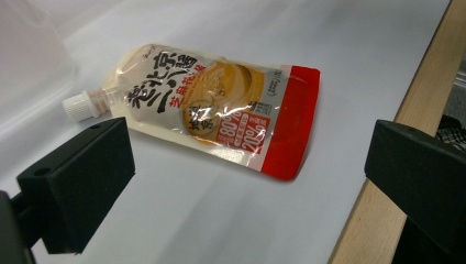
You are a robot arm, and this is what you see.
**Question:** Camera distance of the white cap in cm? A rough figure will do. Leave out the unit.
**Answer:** 16

